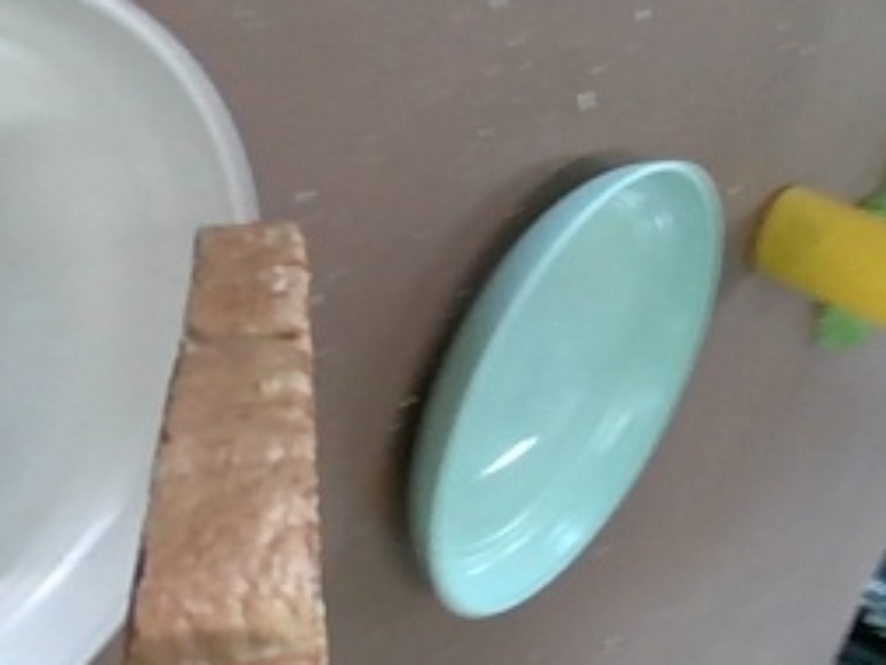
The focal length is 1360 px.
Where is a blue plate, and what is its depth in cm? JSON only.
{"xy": [569, 362], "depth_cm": 58.9}
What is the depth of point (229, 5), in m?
0.340
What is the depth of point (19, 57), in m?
0.288
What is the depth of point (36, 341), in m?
0.336
